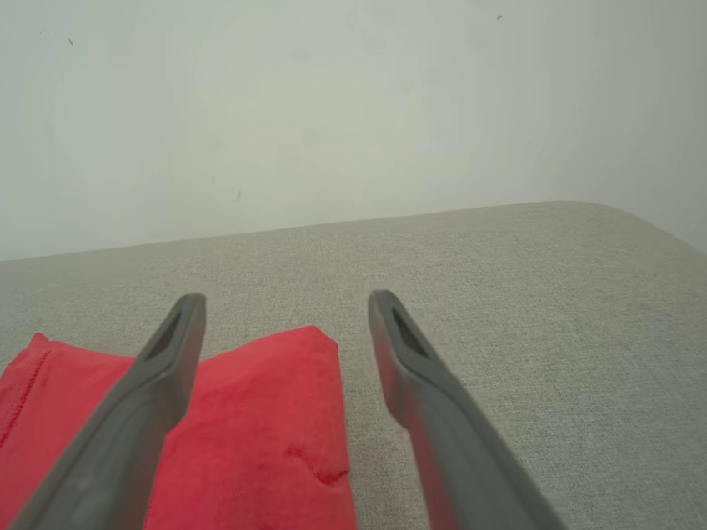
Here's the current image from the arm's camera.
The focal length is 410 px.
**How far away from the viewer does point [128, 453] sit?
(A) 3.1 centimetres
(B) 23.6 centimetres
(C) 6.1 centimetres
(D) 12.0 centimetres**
(C)

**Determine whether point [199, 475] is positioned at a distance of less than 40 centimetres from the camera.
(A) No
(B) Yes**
(B)

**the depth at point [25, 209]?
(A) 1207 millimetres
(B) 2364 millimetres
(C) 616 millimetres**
(C)

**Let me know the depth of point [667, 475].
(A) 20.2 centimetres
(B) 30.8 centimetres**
(A)

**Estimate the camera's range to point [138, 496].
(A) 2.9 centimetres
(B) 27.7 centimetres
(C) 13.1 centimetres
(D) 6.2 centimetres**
(D)

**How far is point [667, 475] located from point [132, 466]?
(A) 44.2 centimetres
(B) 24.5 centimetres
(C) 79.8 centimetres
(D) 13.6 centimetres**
(B)

